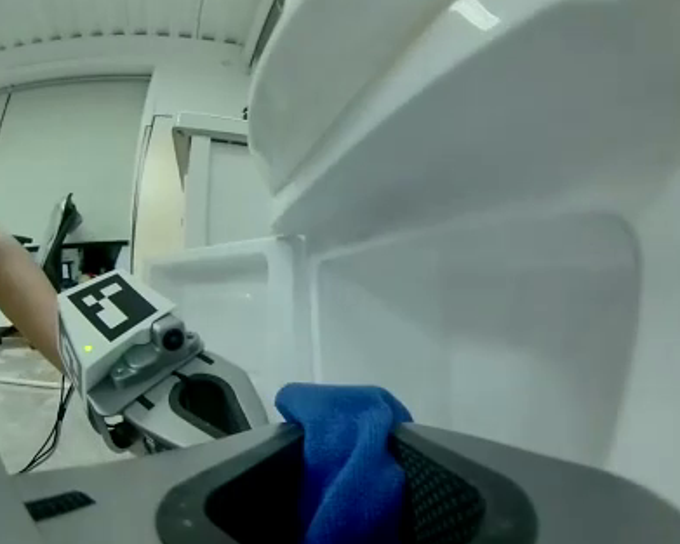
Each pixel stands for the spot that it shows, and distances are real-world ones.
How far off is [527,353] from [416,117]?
24.4 cm

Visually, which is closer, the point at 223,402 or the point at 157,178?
the point at 223,402

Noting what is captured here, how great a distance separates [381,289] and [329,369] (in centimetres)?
9.8

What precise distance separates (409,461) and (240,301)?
304 mm

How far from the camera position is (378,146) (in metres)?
0.089

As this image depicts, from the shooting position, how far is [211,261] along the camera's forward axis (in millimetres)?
308

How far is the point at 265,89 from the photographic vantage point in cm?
11.6

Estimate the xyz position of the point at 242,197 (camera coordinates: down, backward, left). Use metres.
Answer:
(-0.209, -0.693, 0.266)

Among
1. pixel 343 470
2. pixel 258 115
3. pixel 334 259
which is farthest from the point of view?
pixel 334 259

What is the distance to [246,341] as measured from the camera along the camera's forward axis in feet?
1.094

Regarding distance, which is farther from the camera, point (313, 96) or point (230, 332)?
point (230, 332)

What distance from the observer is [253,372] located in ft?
1.084

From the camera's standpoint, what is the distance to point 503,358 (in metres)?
0.236

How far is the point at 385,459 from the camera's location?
81 millimetres

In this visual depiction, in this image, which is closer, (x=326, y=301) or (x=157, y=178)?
(x=326, y=301)

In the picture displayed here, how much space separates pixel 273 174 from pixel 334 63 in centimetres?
11.6

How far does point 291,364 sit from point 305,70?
0.239 m

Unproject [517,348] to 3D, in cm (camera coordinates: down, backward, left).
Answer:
(7.2, -22.2, -17.5)

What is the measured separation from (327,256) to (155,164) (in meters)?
2.304

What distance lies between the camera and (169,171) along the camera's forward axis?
1825 mm

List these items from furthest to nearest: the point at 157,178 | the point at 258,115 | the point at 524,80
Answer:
the point at 157,178 → the point at 258,115 → the point at 524,80

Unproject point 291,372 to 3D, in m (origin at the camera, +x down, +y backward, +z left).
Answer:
(0.102, -0.252, 0.050)

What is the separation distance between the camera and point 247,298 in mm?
329
